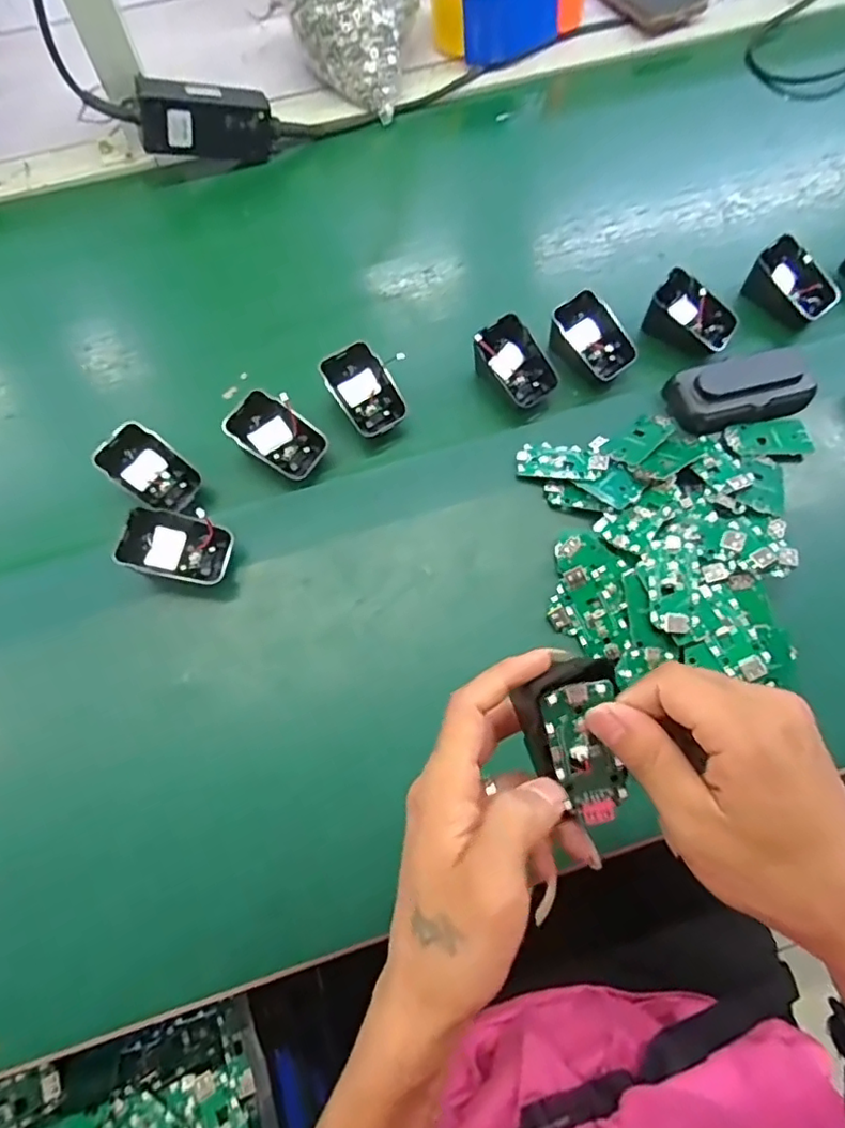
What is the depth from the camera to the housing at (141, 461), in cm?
45.9
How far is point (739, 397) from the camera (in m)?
0.47
